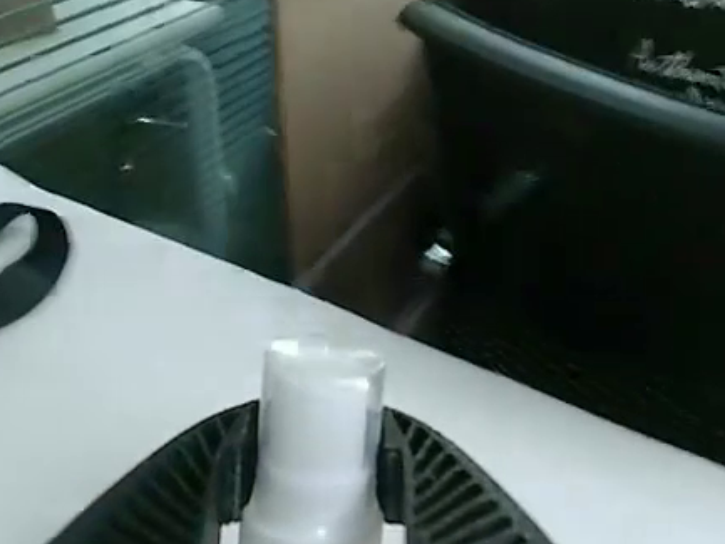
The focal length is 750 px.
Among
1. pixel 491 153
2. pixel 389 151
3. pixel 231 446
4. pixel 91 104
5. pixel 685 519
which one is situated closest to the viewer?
pixel 231 446

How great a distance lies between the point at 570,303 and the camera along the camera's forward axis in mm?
627

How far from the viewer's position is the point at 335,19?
115.0 centimetres

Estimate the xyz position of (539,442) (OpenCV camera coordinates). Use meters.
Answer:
(0.115, 0.110, 0.485)

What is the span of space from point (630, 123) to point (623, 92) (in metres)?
0.018

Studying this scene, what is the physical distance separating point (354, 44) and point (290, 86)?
15.5 cm

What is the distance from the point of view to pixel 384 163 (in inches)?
55.70

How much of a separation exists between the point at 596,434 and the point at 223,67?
865mm

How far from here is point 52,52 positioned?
3.029 feet

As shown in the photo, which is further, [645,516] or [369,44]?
[369,44]

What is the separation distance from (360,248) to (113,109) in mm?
576

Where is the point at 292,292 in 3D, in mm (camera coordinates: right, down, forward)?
(-56, 16, 598)

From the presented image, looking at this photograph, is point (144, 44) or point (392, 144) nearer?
point (144, 44)

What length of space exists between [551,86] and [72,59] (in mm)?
674

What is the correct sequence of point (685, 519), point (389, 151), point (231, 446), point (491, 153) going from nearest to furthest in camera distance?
point (231, 446) < point (685, 519) < point (491, 153) < point (389, 151)

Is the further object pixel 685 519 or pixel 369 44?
pixel 369 44

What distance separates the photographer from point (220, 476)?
4.47 inches

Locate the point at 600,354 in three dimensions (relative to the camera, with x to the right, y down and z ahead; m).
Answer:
(0.200, 0.069, 0.640)

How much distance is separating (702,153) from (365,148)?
3.024ft

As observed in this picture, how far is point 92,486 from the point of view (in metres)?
0.445

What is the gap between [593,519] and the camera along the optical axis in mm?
441

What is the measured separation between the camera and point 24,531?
420 mm

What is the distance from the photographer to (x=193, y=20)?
108.4 cm
